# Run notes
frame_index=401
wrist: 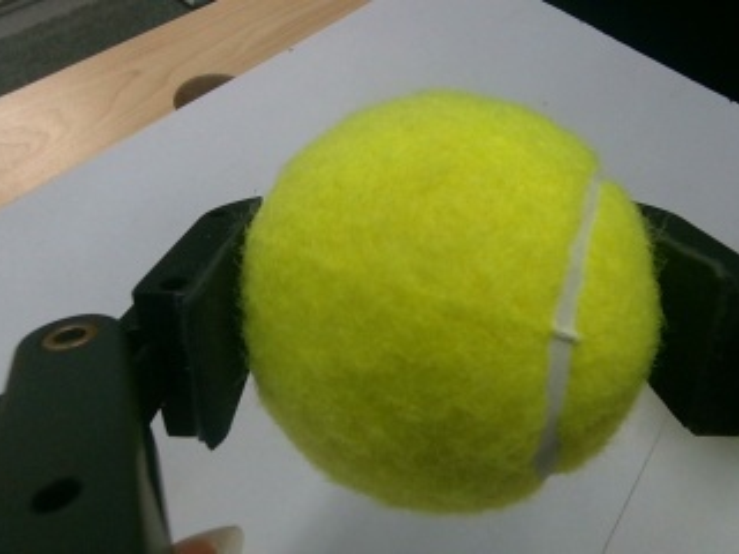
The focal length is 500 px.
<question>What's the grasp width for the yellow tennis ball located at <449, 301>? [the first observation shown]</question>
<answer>4.8 cm.</answer>
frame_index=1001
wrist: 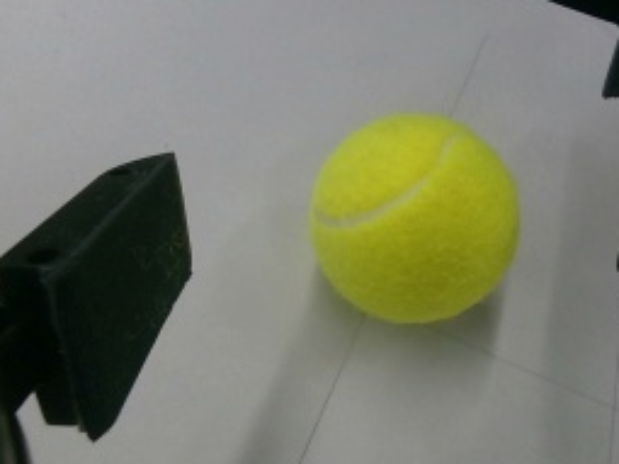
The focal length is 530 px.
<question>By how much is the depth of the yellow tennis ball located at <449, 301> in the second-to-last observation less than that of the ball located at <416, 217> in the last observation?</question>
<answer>9.3 cm.</answer>
